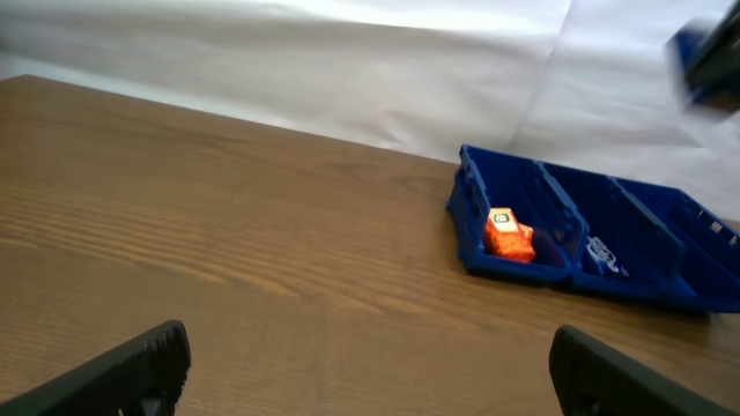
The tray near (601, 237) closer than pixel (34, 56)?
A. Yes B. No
A
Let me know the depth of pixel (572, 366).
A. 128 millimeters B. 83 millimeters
B
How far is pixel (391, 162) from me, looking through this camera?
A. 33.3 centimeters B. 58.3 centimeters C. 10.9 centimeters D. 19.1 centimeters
B
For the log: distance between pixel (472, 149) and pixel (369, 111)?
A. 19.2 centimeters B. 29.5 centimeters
A
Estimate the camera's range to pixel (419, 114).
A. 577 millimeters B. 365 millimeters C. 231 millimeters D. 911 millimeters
A
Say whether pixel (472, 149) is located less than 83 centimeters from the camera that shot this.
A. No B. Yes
B
